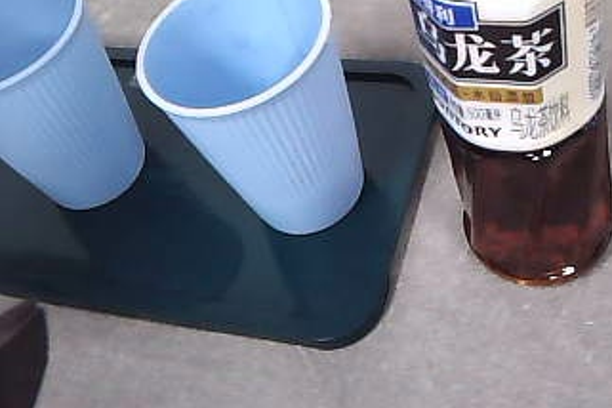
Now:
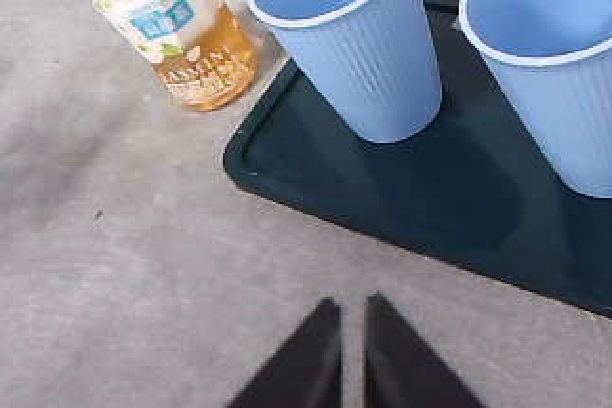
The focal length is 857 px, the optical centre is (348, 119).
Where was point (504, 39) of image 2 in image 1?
[183, 92]
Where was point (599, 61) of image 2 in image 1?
[272, 106]
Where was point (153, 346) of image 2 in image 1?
out of view
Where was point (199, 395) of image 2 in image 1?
out of view
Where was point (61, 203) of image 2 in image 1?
out of view
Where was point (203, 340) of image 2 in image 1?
out of view
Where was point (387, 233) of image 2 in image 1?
[97, 302]
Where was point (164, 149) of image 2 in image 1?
out of view
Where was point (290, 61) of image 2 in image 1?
out of view
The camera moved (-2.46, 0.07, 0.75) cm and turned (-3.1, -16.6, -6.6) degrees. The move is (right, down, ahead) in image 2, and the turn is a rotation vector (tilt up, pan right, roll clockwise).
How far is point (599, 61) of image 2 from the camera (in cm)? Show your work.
Same point in image 1: (272, 106)
Lens distortion: small
With the camera's turn undone = (272, 106) rotated by (3.1, 16.6, 6.6) degrees = (527, 64)
Shift in x = 527 - 599 = -72 px
Pixels from centre = 527 - 348 = 179 px
Depth = (focal length × move right - pixels from centre × move ahead) / shift = (857 × (-2.46) - 179 × 0.75) / (-72) = (-2108.22 - 134.25) / (-72) = -2242.47 / (-72) = 31.1 cm
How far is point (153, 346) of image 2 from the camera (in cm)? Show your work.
Same point in image 1: out of view, so can't triangulate
Depth ≈ 44.3 cm
